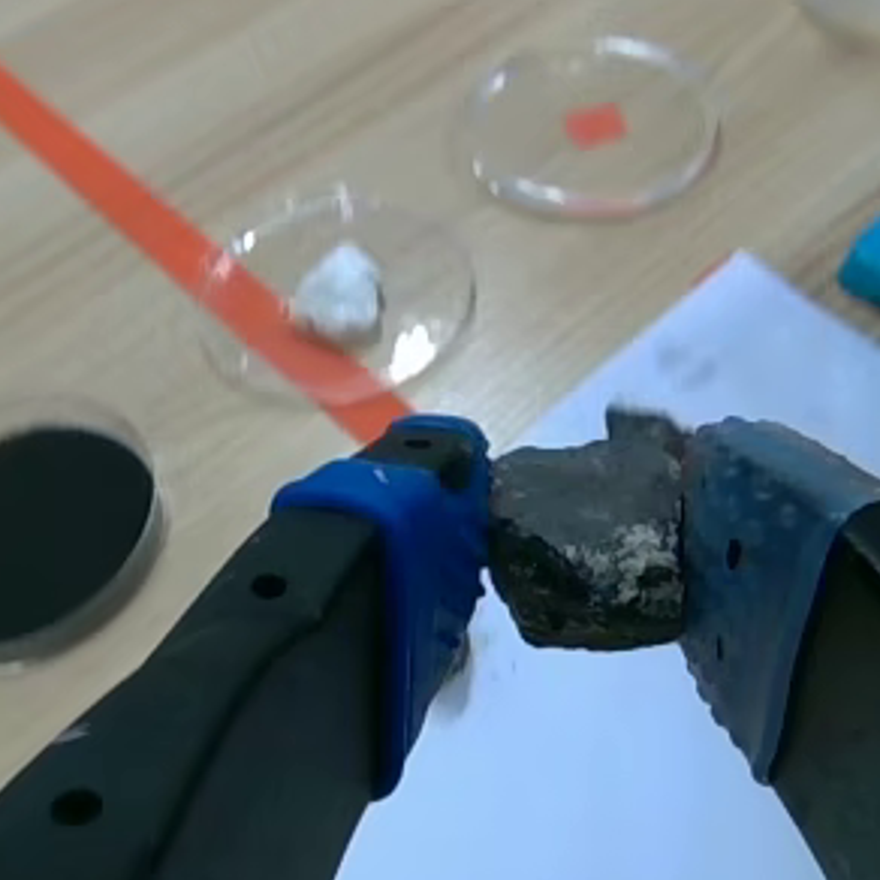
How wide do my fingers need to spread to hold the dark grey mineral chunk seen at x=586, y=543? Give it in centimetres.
A grasp on the dark grey mineral chunk seen at x=586, y=543 requires a jaw opening of about 2.3 centimetres.
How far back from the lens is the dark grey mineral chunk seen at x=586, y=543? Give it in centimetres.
Looking through the camera, the dark grey mineral chunk seen at x=586, y=543 is about 14.2 centimetres away.
